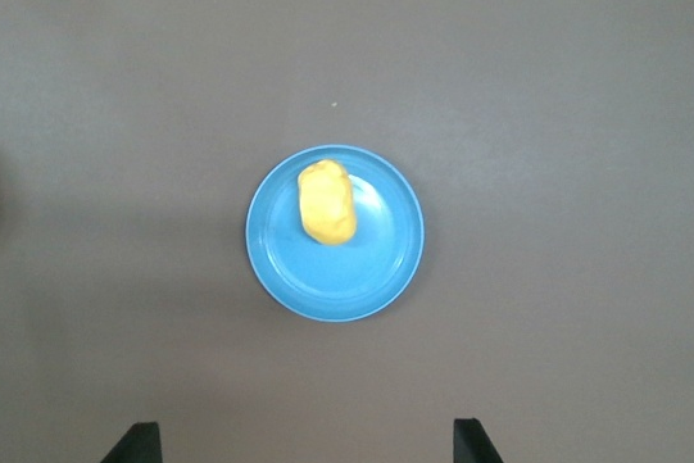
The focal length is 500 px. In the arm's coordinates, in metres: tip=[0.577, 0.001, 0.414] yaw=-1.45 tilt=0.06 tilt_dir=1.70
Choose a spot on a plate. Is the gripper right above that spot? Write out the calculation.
Plate: pixel (347, 281)
Where the gripper would land: (350, 259)
Gap right in the picture ~ -0.004 m
Gap up in the picture ~ -0.026 m
Picture right, in the arm's axes = (cos(yaw), sin(yaw)) = (cos(-1.45), sin(-1.45)) = (0.121, -0.993)
Picture up, in the arm's axes = (-sin(yaw), cos(yaw)) = (0.993, 0.121)
Move = gap right * picture right + gap up * picture up = -0.004 * (0.121, -0.993) + (-0.026) * (0.993, 0.121) = (-0.026, 0.001) m
New position = tip + move = (0.577, 0.001) + (-0.026, 0.001) = (0.551, 0.002) m
Length of the move = sqrt((-0.026)**2 + 0.001**2) = 0.026 m
Lined up (within 0.02 m)? 0.026 >= 0.02, so no
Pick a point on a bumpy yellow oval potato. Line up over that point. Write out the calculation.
Bumpy yellow oval potato: pixel (327, 202)
Where the gripper would land: (350, 259)
Gap right in the picture ~ -0.021 m
Gap up in the picture ~ 0.066 m
Picture right, in the arm's axes = (cos(yaw), sin(yaw)) = (cos(-1.45), sin(-1.45)) = (0.121, -0.993)
Picture up, in the arm's axes = (-sin(yaw), cos(yaw)) = (0.993, 0.121)
Move = gap right * picture right + gap up * picture up = -0.021 * (0.121, -0.993) + 0.066 * (0.993, 0.121) = (0.063, 0.029) m
New position = tip + move = (0.577, 0.001) + (0.063, 0.029) = (0.640, 0.030) m
Length of the move = sqrt(0.063**2 + 0.029**2) = 0.069 m
Lined up before moving (within 0.02 m)? 0.069 >= 0.02, so no
